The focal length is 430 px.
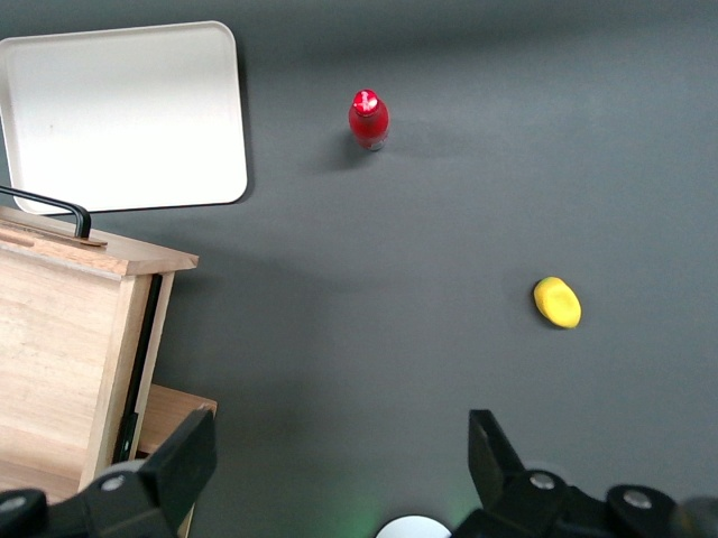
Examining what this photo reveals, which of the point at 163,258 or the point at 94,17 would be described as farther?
the point at 94,17

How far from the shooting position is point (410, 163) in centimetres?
66.5

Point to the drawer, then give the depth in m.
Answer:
[67, 337], 0.500 m

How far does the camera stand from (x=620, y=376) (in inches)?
27.26

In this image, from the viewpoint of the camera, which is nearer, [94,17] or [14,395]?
[14,395]

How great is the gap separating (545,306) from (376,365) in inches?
10.91

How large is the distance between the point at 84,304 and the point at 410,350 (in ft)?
1.491

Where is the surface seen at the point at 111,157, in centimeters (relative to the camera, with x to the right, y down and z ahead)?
(-39.8, -17.7, 67.6)

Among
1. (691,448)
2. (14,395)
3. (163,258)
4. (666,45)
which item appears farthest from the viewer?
(691,448)

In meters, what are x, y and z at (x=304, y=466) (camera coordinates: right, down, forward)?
(-0.100, 0.333, 0.725)

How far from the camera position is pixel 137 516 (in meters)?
0.080

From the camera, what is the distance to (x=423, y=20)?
0.642 metres

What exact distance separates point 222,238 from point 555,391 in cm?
59.1

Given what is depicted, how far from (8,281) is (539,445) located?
0.783 metres

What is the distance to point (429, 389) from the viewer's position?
0.704 metres

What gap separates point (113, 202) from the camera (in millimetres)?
683

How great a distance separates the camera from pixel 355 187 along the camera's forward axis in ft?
2.204

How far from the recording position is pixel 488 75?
648mm
